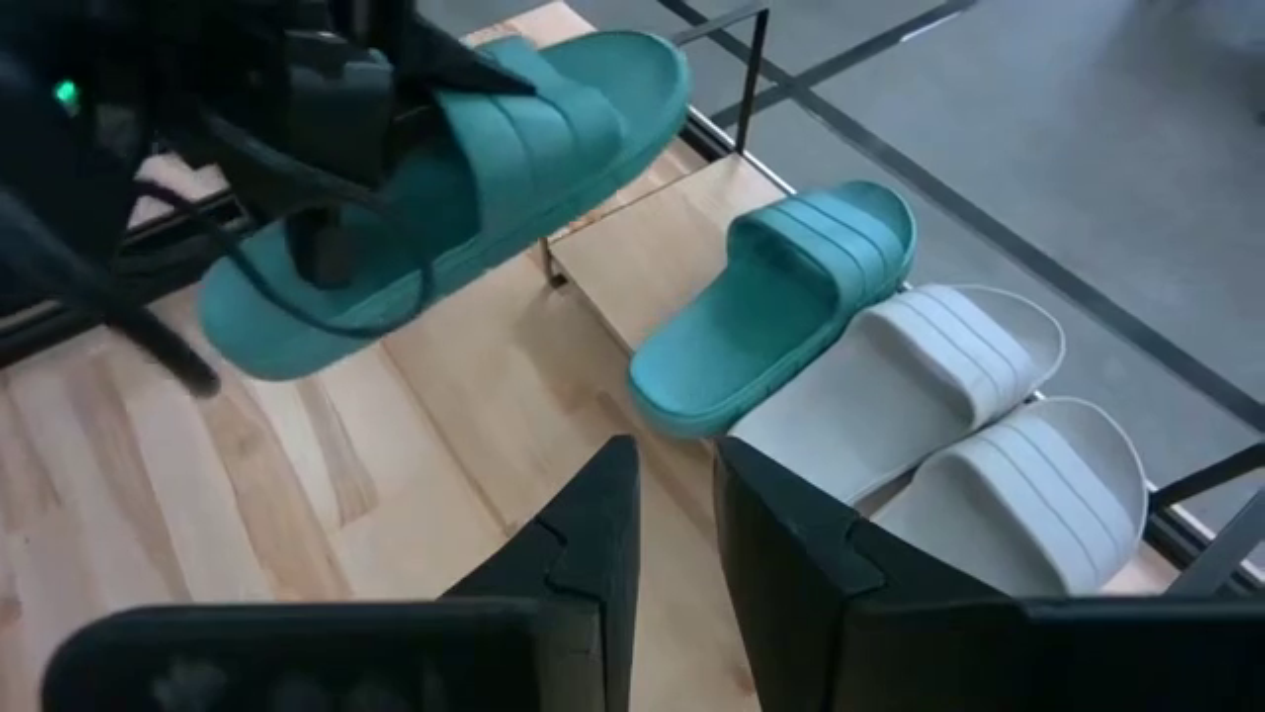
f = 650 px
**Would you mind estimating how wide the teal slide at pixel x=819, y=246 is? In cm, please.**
roughly 10.1 centimetres

